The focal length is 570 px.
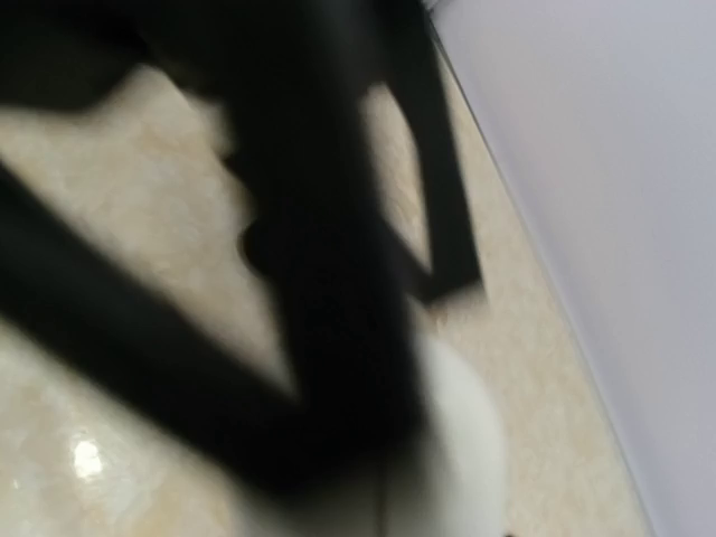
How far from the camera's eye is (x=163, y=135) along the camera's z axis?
0.414m

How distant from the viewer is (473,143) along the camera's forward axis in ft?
2.250

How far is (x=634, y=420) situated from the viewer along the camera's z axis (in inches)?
23.77

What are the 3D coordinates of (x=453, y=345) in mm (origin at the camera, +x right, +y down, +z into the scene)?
(89, 67, 498)

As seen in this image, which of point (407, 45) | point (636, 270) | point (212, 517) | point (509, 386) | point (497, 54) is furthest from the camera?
point (497, 54)

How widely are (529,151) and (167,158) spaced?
474mm

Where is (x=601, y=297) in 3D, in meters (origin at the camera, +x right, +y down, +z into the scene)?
(0.291, 0.033, 0.636)

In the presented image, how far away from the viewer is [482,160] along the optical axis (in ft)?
2.228

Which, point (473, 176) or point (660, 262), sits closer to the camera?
point (660, 262)

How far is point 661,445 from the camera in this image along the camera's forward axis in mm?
578

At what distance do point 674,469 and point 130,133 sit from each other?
0.635 m

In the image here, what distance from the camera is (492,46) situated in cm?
74.0

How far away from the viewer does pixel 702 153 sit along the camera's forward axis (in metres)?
0.539

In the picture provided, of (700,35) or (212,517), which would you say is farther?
(700,35)

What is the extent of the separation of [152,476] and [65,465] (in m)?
0.049

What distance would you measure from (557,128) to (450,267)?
606 mm

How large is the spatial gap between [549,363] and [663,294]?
0.152 metres

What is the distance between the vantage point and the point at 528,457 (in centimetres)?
49.1

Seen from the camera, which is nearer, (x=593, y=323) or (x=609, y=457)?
(x=609, y=457)

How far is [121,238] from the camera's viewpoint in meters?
0.357

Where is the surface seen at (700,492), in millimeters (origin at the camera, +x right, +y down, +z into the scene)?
(380, 244, 542)

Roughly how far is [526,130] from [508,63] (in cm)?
9.9

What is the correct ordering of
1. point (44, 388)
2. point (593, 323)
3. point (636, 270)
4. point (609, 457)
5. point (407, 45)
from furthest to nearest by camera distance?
point (593, 323) > point (636, 270) > point (609, 457) > point (44, 388) > point (407, 45)
